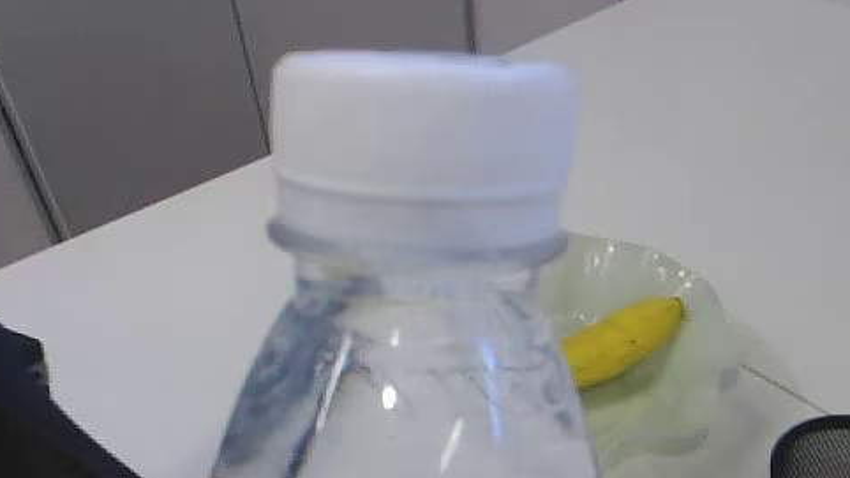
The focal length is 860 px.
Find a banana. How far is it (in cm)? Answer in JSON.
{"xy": [616, 343], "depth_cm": 57.1}
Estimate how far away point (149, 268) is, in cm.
78.1
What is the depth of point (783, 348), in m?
0.610
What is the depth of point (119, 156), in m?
1.570
